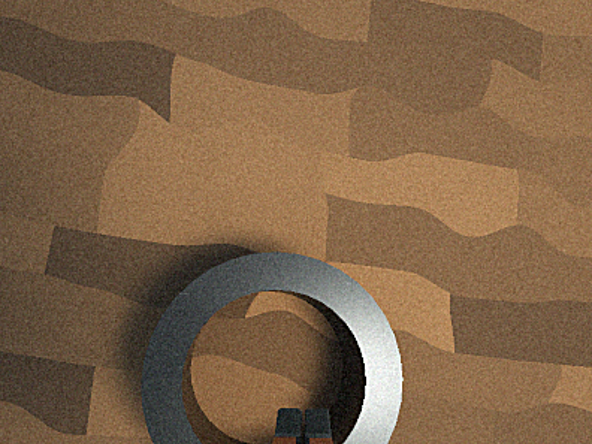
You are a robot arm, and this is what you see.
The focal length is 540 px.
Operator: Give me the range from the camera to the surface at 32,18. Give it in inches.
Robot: Approximately 10.8 inches.
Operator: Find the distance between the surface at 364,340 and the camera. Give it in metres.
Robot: Approximately 0.223 metres.
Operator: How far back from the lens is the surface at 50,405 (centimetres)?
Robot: Approximately 24.9 centimetres.
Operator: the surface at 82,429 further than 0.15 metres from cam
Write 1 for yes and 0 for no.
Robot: 1
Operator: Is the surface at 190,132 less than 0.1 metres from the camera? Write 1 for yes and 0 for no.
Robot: 0
